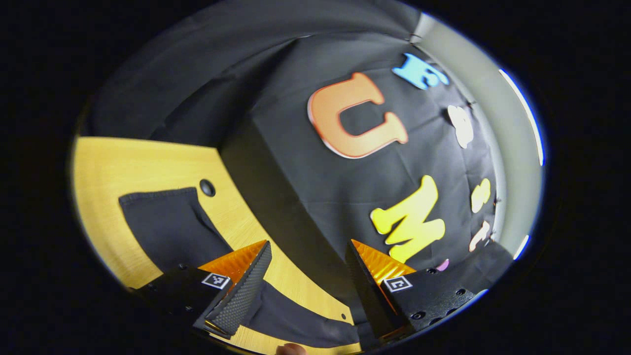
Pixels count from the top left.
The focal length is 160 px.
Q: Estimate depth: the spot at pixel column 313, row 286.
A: That's 48.9 centimetres.
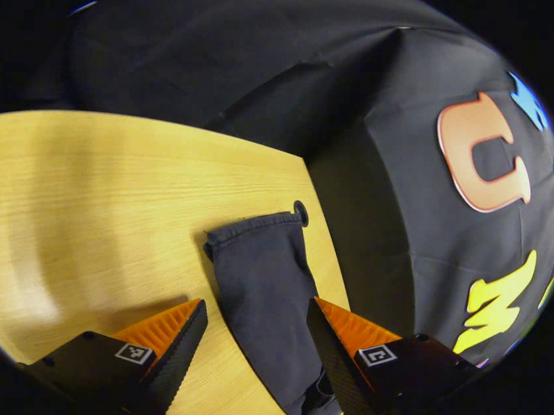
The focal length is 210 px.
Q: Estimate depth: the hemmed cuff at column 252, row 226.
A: That's 22.2 centimetres.
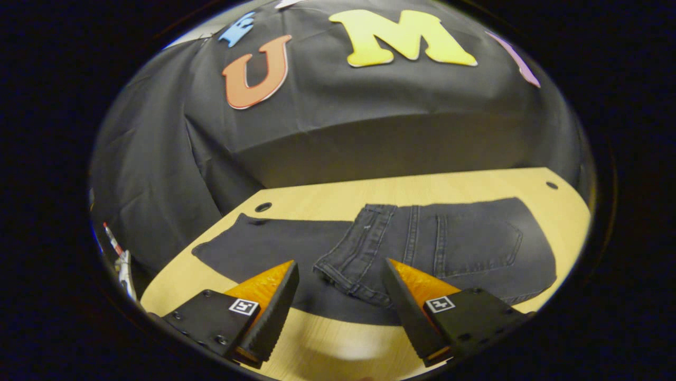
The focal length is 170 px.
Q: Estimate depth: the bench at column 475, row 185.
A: That's 30.5 centimetres.
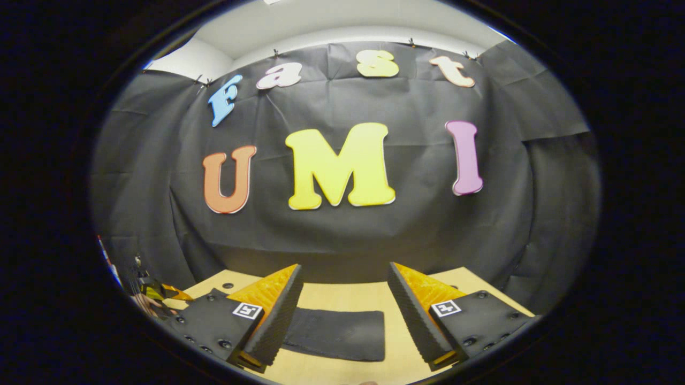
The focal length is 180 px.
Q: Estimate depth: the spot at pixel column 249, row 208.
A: That's 61.8 centimetres.
